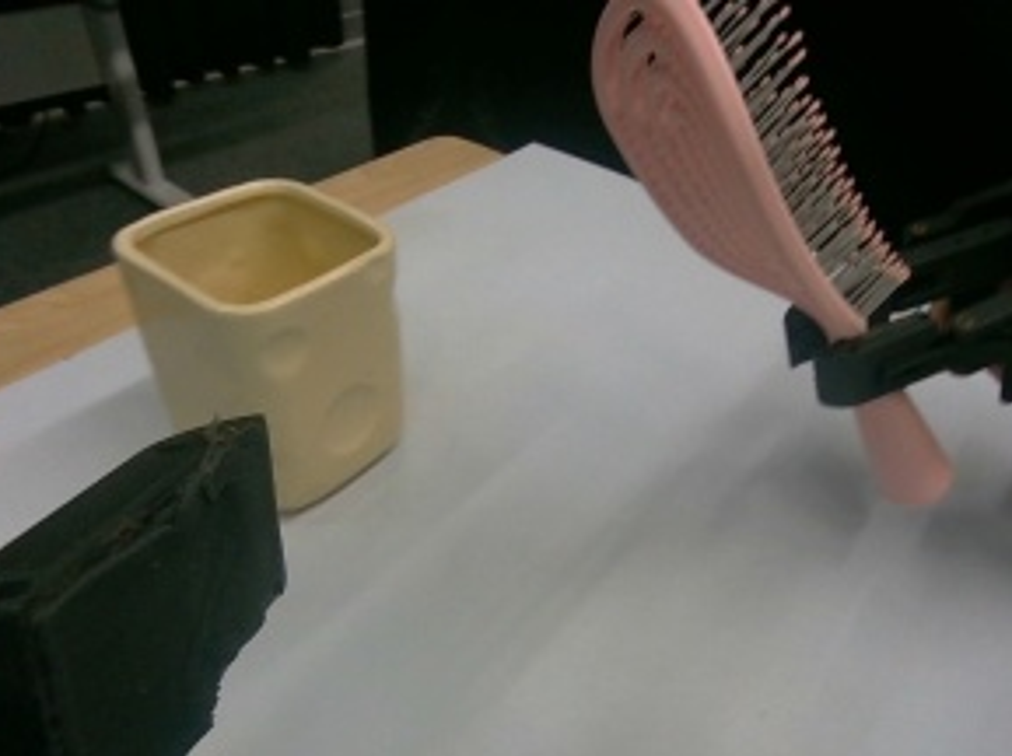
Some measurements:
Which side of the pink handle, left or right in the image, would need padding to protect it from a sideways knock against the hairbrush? left
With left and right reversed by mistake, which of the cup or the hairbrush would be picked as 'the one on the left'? the hairbrush
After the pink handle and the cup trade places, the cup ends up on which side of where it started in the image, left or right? right
